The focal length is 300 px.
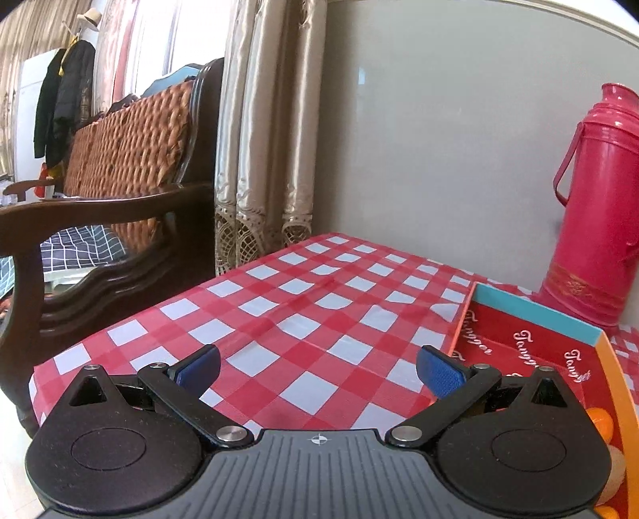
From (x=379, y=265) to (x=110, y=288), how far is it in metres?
0.56

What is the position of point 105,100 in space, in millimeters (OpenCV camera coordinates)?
(-1237, -1016, 1160)

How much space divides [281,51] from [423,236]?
460mm

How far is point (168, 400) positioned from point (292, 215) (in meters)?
0.55

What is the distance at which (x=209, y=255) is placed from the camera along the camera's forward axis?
2.279ft

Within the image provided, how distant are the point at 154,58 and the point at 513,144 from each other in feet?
5.12

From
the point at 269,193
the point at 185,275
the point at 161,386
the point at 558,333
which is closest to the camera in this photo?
the point at 161,386

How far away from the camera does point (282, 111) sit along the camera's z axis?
20.35 inches

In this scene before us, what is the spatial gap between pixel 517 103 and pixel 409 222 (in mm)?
317

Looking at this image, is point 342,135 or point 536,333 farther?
point 342,135

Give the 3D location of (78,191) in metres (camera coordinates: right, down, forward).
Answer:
(-1.241, -0.436, 1.118)

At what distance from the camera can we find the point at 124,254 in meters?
0.67

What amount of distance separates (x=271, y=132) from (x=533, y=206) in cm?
49.9

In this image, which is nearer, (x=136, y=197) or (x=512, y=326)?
(x=512, y=326)

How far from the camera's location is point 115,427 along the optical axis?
0.172 feet

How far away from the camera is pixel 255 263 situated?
1.362 feet

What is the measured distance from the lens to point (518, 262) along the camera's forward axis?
1.469 feet

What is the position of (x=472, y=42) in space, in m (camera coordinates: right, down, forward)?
(0.279, -0.426, 0.361)

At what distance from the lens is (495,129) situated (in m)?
0.41

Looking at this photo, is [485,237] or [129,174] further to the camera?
[129,174]

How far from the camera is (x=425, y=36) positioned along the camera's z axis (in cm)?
40.3

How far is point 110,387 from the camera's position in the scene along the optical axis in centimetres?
6.9

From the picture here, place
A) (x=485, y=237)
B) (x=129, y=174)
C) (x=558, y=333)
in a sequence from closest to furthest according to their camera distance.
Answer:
(x=558, y=333), (x=485, y=237), (x=129, y=174)
